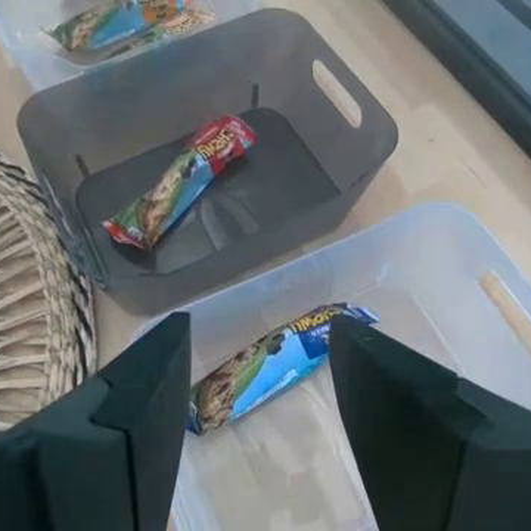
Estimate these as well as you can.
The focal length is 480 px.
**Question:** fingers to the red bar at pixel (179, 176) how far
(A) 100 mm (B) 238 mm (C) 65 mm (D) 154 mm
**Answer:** (B)

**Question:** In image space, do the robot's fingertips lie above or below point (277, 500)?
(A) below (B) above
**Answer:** (B)

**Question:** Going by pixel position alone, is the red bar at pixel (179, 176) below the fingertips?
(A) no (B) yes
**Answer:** (A)

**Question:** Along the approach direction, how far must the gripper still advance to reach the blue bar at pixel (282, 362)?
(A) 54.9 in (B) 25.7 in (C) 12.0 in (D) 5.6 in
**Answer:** (D)

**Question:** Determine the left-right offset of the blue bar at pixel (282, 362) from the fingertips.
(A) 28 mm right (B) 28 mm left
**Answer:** (A)

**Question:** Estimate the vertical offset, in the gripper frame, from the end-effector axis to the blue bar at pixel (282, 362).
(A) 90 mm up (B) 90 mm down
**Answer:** (B)

